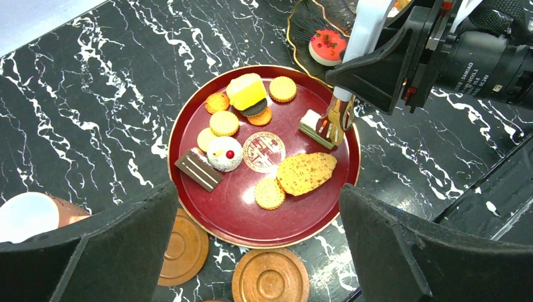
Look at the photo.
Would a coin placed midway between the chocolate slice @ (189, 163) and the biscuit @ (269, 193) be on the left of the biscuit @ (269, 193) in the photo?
Yes.

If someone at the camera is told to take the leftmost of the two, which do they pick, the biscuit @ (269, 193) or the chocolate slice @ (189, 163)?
The chocolate slice.

